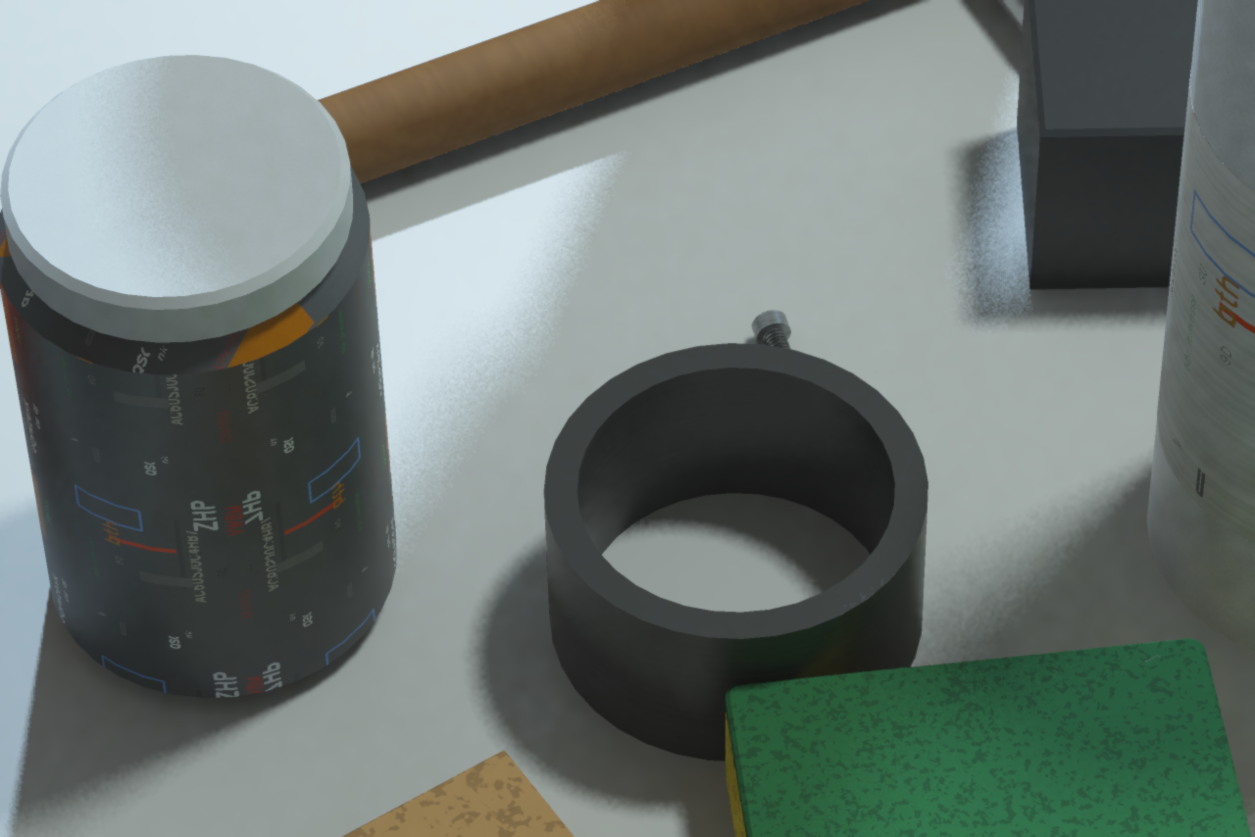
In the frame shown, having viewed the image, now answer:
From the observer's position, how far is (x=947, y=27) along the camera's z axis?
1.35 m

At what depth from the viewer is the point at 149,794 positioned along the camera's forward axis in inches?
46.82

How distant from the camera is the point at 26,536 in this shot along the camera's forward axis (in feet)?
4.07

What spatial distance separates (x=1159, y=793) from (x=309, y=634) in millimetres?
208

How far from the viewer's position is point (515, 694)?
3.959ft

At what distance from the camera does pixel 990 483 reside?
124.8cm

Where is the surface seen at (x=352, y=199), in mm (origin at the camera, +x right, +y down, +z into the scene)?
(-63, -50, 1132)

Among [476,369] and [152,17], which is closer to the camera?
[476,369]

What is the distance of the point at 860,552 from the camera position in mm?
1234

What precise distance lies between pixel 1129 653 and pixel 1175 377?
66 mm

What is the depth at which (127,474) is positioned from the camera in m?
1.14

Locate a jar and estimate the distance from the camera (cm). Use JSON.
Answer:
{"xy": [199, 373], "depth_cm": 111.0}

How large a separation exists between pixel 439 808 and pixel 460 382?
156 mm

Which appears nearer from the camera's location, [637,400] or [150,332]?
[150,332]

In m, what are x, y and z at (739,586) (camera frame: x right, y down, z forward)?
(0.028, 0.042, 1.227)

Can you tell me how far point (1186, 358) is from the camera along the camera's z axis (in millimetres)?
1164

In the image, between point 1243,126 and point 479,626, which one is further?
point 479,626

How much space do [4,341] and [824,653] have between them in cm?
24.9
